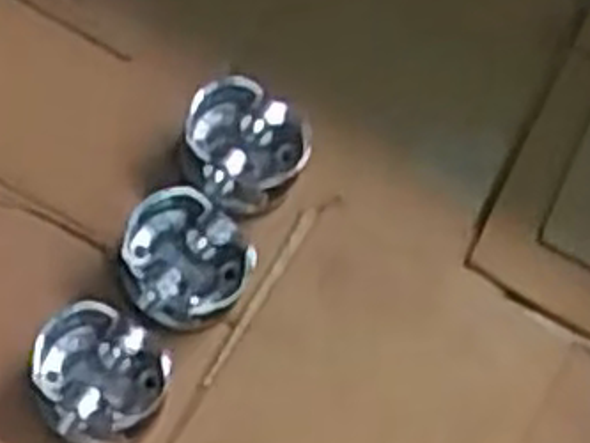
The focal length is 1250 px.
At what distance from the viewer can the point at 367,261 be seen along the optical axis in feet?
2.778

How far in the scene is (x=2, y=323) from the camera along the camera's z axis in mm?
791

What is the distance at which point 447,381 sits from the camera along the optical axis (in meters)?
0.823

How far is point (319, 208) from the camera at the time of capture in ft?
2.784

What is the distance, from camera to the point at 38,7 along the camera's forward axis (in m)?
0.903

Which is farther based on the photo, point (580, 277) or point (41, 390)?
point (580, 277)

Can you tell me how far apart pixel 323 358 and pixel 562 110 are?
269 millimetres

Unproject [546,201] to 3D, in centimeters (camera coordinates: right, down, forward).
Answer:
(17.6, -1.4, 89.7)

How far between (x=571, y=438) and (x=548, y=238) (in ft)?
0.472

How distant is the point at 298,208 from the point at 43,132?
0.627 feet

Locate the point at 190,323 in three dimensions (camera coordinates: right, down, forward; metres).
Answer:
(-0.068, 0.066, 0.803)

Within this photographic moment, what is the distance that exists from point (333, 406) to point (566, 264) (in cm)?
20.0

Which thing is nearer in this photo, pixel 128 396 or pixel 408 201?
pixel 128 396

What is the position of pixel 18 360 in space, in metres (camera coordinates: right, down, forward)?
(-0.175, 0.088, 0.778)

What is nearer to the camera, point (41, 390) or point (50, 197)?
point (41, 390)

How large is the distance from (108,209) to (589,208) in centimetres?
33.8

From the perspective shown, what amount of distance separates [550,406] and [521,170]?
0.569 feet

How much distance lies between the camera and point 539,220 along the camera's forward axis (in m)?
0.889

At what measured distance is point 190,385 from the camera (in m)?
0.795

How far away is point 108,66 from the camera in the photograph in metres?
0.912

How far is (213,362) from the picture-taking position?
80.4 centimetres
